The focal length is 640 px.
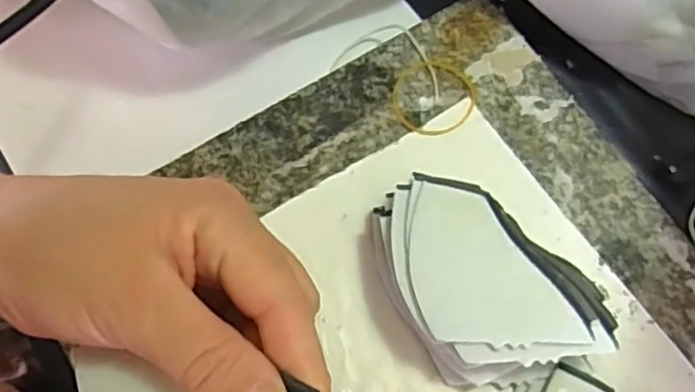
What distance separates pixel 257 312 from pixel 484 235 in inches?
4.98

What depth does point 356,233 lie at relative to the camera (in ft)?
1.098

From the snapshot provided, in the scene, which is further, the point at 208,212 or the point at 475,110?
the point at 475,110

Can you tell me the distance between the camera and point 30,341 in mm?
451

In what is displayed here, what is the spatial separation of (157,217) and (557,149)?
0.230 meters

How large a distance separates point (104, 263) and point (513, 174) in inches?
8.86

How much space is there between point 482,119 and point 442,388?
0.482ft

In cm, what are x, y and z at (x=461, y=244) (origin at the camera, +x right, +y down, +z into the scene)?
(5.1, 2.2, 28.6)

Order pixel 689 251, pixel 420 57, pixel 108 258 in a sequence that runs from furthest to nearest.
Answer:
pixel 420 57, pixel 689 251, pixel 108 258

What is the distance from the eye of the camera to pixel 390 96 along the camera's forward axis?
0.360 metres

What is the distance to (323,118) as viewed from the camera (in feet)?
1.171

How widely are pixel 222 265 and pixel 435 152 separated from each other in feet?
0.569

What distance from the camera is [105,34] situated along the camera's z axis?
395 millimetres

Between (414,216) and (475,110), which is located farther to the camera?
(475,110)

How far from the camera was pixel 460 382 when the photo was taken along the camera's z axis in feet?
1.013

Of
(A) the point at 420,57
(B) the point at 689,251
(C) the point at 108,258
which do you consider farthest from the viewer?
(A) the point at 420,57

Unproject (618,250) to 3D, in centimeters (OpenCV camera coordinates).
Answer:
(14.1, 2.8, 33.0)

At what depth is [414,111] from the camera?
35.7cm

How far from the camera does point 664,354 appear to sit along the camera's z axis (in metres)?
0.315

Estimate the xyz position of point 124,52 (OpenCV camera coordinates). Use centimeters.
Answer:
(-13.9, -8.9, 40.0)

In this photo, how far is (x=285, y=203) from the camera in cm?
34.0

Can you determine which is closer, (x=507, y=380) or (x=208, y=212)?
(x=208, y=212)

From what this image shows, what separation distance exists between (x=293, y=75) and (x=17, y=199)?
0.721 feet
